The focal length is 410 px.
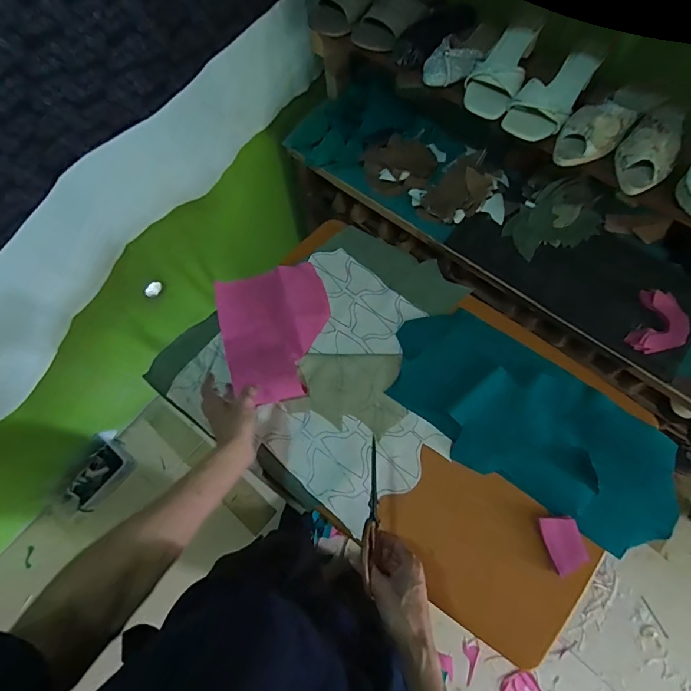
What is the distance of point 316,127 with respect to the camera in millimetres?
1086

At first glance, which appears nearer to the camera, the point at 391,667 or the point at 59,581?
the point at 59,581

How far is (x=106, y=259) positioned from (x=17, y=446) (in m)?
0.65

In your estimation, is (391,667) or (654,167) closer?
(391,667)

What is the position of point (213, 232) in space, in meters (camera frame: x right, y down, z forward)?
(-0.372, -0.320, 1.169)

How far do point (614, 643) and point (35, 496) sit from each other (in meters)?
1.79

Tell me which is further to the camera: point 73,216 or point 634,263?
point 634,263

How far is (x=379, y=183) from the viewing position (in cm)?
101.1

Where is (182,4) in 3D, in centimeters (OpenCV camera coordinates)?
(-28.4, -59.3, 72.1)

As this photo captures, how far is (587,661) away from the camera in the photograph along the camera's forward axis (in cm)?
116.9

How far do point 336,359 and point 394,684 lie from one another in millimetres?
469

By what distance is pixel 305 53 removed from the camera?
40.48 inches

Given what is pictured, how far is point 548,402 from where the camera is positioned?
717 mm

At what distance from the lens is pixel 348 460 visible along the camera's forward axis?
0.70 m

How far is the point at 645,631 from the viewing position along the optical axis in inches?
46.71

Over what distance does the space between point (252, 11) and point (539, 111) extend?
23.83 inches

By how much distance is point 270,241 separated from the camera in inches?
51.55

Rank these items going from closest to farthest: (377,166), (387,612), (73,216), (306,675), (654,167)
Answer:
(306,675), (387,612), (654,167), (73,216), (377,166)

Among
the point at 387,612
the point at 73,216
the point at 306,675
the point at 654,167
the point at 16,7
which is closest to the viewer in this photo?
the point at 306,675

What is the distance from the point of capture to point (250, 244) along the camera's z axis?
4.181ft

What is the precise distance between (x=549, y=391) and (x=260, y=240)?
3.064 feet

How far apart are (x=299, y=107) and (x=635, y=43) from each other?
30.13 inches

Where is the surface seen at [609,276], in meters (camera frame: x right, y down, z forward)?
(0.695, -0.183, 1.092)
